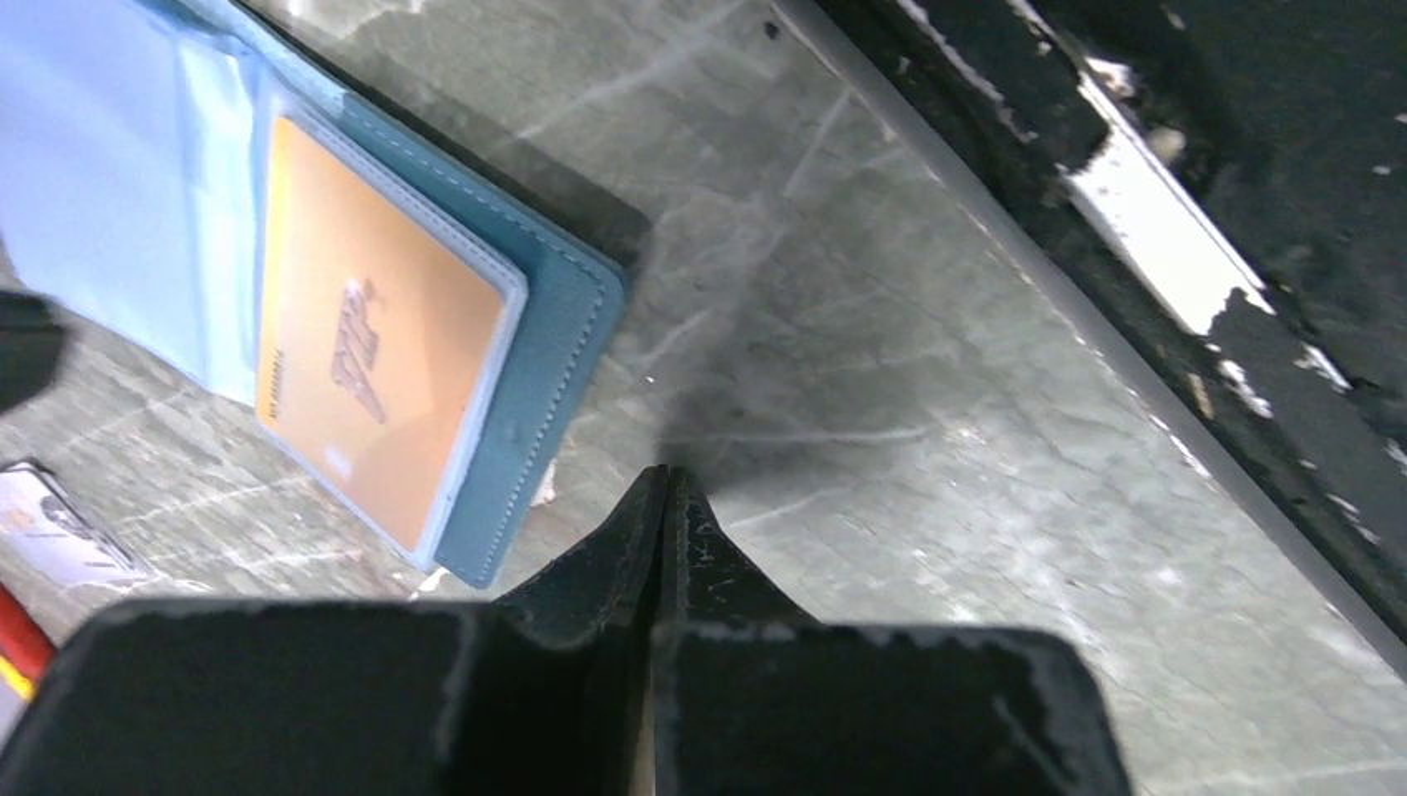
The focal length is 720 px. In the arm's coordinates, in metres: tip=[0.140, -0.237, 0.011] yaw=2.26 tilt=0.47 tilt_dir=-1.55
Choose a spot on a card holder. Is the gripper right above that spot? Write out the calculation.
Card holder: pixel (138, 148)
Where the gripper would land: (679, 476)
Offset right in the image ≈ -0.110 m
Offset up in the image ≈ 0.060 m
Image right, in the arm's axes = (cos(yaw), sin(yaw)) = (cos(2.26), sin(2.26)) = (-0.636, 0.772)
Image up, in the arm's axes = (-sin(yaw), cos(yaw)) = (-0.772, -0.636)
Move = offset right × image right + offset up × image up = -0.110 × (-0.636, 0.772) + 0.060 × (-0.772, -0.636) = (0.024, -0.123) m
Goal = tip + move = (0.140, -0.237) + (0.024, -0.123) = (0.164, -0.360) m
Length of the move = √(0.024² + (-0.123)²) = 0.125 m
Lined up (within 0.02 m)? 0.125 ≥ 0.02, so no
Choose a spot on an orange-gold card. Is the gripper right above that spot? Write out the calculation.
Orange-gold card: pixel (384, 314)
Where the gripper would land: (679, 476)
Offset right in the image ≈ -0.054 m
Offset up in the image ≈ 0.035 m
Image right, in the arm's axes = (cos(yaw), sin(yaw)) = (cos(2.26), sin(2.26)) = (-0.636, 0.772)
Image up, in the arm's axes = (-sin(yaw), cos(yaw)) = (-0.772, -0.636)
Move = offset right × image right + offset up × image up = -0.054 × (-0.636, 0.772) + 0.035 × (-0.772, -0.636) = (0.007, -0.064) m
Goal = tip + move = (0.140, -0.237) + (0.007, -0.064) = (0.147, -0.301) m
Length of the move = √(0.007² + (-0.064)²) = 0.064 m
Lined up (within 0.02 m)? 0.064 ≥ 0.02, so no
